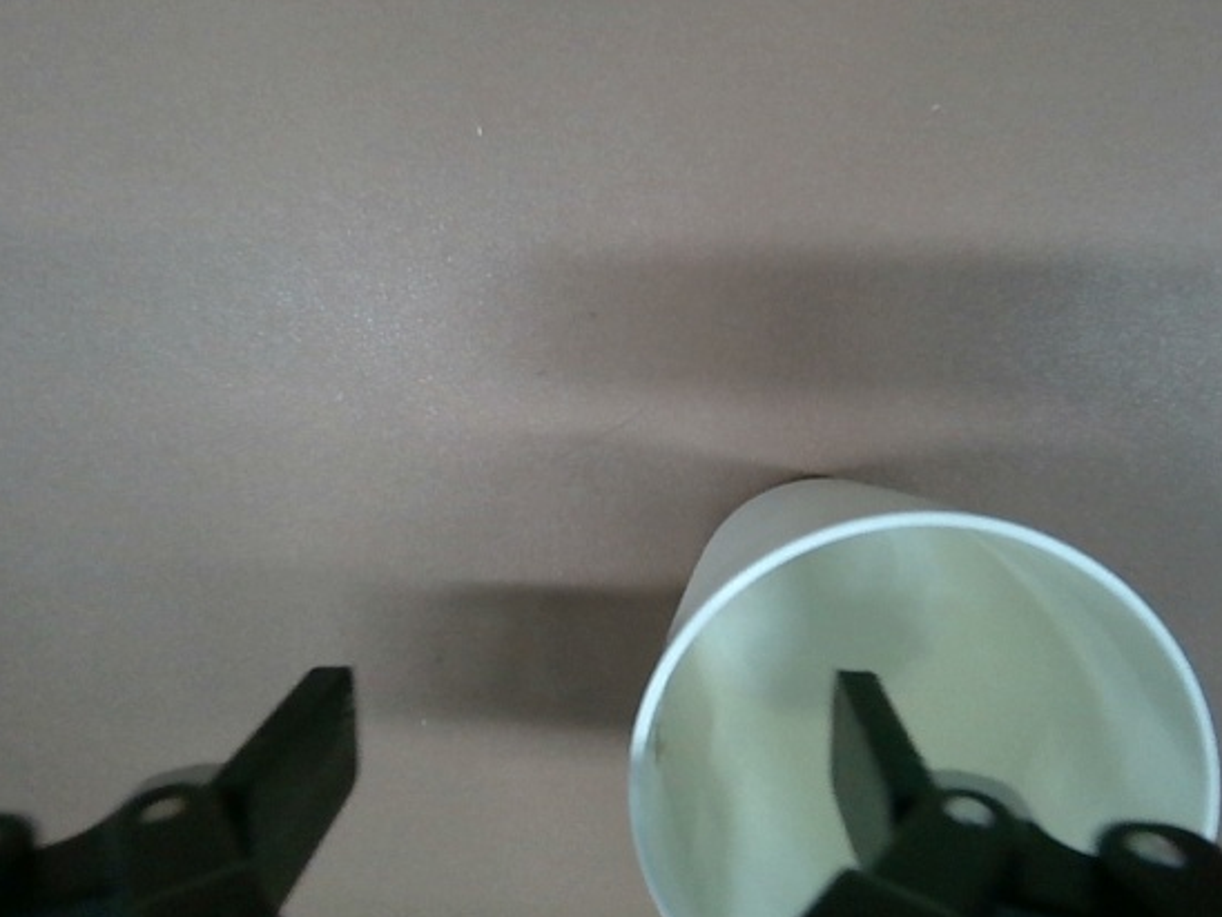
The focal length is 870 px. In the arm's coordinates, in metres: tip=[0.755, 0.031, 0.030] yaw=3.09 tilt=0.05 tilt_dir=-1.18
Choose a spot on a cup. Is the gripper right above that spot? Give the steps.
Cup: pixel (1033, 677)
Where the gripper would land: (606, 658)
Error right in the image ≈ 0.088 m
Error up in the image ≈ 0.005 m, after correcting for the viewing angle (in raw pixels, the point is below the landing spot)
Image right, in the arm's axes = (cos(yaw), sin(yaw)) = (cos(3.09), sin(3.09)) = (-0.999, 0.052)
Image up, in the arm's axes = (-sin(yaw), cos(yaw)) = (-0.052, -0.999)
Move = error right · image right + error up · image up = 0.088 · (-0.999, 0.052) + 0.005 · (-0.052, -0.999) = (-0.088, 0.000) m
Goal = tip + move = (0.755, 0.031) + (-0.088, 0.000) = (0.667, 0.031) m
Length of the move = √((-0.088)² + 0.000²) = 0.088 m
Lined up (within 0.02 m)? 0.088 ≥ 0.02, so no
